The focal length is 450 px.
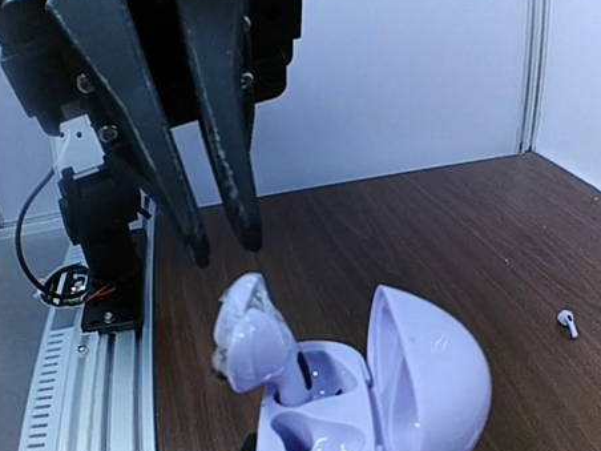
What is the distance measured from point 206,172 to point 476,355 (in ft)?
2.175

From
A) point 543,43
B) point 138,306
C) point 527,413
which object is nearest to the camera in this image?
point 527,413

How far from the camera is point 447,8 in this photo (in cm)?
67.6

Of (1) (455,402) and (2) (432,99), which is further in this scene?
(2) (432,99)

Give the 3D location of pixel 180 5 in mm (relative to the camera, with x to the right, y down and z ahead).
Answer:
(-30, -54, 99)

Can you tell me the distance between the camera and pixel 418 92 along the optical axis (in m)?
0.738

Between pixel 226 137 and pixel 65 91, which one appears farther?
pixel 65 91

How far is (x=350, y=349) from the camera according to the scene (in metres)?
0.092

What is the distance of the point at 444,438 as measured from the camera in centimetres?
6.1

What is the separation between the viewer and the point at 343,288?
489mm

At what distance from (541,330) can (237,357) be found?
1.377 feet

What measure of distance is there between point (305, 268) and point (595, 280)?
13.89 inches

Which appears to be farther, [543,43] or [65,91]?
[543,43]

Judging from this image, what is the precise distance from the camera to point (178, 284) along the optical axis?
51.0 cm

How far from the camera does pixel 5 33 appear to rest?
0.332 feet

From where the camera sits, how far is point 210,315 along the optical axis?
0.460 m

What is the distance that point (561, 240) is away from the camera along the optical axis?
536 mm

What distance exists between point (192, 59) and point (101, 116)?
0.047 m

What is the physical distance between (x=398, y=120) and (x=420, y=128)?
1.98 inches

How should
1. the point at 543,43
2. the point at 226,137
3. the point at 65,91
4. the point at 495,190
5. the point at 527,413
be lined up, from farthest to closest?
1. the point at 543,43
2. the point at 495,190
3. the point at 527,413
4. the point at 65,91
5. the point at 226,137

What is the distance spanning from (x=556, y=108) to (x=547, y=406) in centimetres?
63.2

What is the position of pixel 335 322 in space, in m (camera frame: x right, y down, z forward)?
(0.035, 0.097, 0.442)

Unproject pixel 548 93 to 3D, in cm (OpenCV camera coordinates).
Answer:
(47.9, -25.2, 75.6)
